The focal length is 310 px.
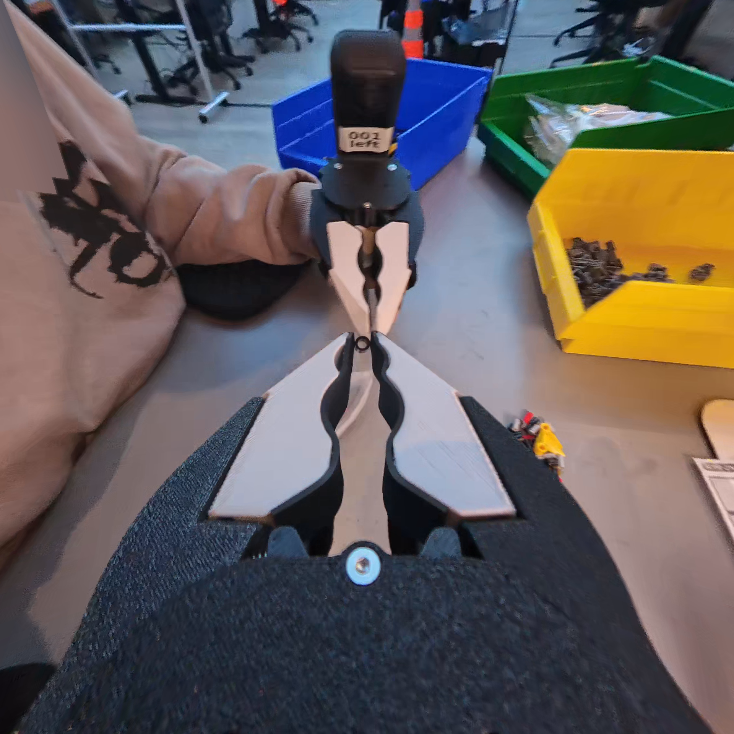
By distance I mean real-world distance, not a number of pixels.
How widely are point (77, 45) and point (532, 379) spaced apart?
153.38 inches

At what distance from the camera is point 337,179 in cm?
24.5

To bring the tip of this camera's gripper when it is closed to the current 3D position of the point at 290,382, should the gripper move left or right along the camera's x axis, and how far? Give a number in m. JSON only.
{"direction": "left", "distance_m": 0.025}

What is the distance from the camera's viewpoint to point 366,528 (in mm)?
229

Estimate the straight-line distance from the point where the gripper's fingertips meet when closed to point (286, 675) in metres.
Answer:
0.125

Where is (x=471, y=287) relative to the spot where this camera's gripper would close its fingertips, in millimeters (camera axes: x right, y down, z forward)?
(125, -80, 213)

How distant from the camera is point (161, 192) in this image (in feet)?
1.068

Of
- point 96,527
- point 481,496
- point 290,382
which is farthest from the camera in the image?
point 96,527

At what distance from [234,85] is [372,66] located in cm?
386.9

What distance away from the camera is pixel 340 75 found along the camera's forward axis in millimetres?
175

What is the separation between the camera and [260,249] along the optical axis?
13.47 inches

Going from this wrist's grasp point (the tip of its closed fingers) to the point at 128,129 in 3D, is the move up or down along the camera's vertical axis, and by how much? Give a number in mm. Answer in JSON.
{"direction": "up", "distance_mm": 226}

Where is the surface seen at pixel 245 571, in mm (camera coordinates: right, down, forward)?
(-20, 34, 51)

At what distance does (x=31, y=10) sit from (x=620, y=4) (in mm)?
3780

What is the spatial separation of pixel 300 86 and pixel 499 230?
138.15 inches

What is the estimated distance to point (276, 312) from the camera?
354 mm

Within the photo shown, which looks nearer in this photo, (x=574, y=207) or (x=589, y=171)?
(x=589, y=171)

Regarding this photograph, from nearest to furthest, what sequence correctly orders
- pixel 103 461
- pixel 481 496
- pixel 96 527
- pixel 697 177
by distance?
pixel 481 496 < pixel 96 527 < pixel 103 461 < pixel 697 177

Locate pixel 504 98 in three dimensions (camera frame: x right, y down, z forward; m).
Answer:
(0.217, -0.424, 0.487)

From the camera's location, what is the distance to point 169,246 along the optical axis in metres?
0.348

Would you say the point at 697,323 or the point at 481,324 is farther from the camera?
the point at 481,324

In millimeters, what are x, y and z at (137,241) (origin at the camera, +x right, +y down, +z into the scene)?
(-222, -122, 298)

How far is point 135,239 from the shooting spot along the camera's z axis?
0.975ft

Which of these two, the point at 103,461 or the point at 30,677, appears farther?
the point at 103,461

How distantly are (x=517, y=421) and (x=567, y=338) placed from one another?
95mm

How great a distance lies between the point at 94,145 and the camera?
0.281 metres

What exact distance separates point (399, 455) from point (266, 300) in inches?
12.24
